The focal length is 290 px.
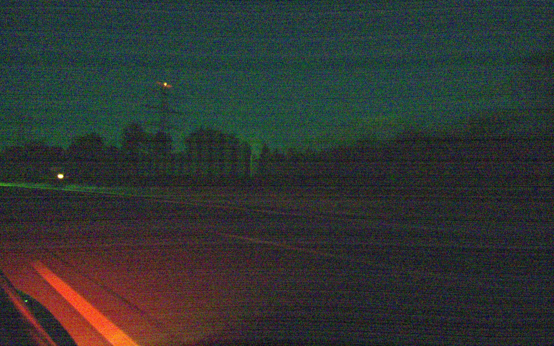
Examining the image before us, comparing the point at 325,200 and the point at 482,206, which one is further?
the point at 325,200

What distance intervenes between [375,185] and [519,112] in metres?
23.7

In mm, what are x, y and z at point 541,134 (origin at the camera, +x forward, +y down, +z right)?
(23203, -2967, 21662)

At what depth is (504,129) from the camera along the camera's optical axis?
2540 cm

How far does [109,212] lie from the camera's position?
37.5 ft

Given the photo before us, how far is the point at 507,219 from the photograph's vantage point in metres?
7.15

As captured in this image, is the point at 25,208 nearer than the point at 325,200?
No

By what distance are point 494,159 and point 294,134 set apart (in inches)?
831

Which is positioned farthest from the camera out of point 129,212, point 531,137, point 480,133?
point 480,133

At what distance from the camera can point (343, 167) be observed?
3185cm

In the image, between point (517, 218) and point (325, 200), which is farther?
point (325, 200)

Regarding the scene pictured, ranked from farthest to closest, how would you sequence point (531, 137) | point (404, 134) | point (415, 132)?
1. point (415, 132)
2. point (404, 134)
3. point (531, 137)

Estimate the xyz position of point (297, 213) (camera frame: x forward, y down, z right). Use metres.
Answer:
(10.07, 1.41, 0.88)

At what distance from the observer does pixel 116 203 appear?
15.1 metres

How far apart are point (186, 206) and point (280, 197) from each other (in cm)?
425

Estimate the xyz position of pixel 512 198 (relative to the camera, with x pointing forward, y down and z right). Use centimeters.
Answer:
(716, 65, 595)

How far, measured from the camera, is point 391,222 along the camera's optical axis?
801 centimetres

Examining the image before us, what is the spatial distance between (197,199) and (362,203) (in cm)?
936

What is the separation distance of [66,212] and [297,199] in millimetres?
9526

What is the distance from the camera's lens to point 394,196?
9006mm

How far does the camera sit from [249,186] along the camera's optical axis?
13346 millimetres

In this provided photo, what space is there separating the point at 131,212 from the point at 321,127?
91.7 feet

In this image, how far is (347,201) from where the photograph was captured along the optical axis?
1008cm
